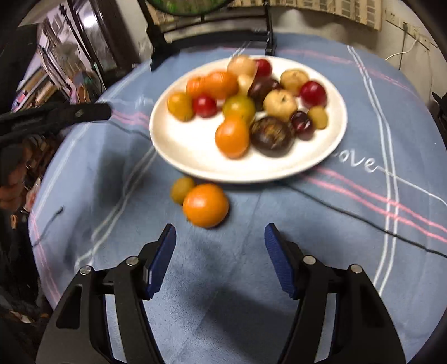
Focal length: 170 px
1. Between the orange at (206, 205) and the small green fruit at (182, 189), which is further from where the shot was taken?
The small green fruit sits farther back.
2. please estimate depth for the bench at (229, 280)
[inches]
5.1 inches.
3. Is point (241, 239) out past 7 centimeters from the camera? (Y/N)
Y
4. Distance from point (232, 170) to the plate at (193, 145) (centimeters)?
approx 6.4 centimeters
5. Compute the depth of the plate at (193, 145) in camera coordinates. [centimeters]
20.2 centimeters or so.
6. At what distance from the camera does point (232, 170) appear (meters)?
Close to 0.170 meters.
